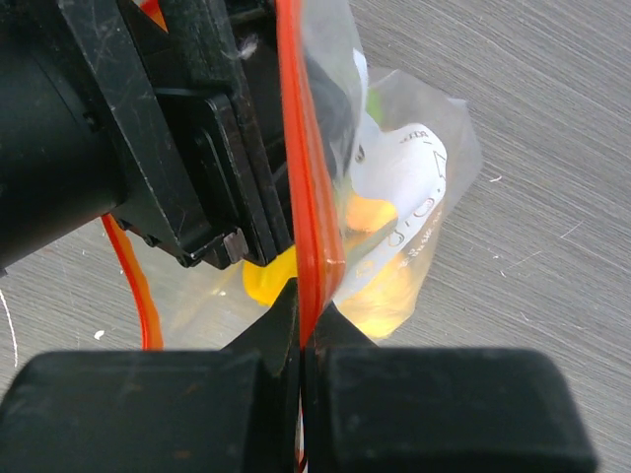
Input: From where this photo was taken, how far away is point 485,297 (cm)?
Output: 36.6
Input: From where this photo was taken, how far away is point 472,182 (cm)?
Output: 35.6
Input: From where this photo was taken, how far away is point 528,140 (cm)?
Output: 36.0
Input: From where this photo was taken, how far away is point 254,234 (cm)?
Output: 11.4
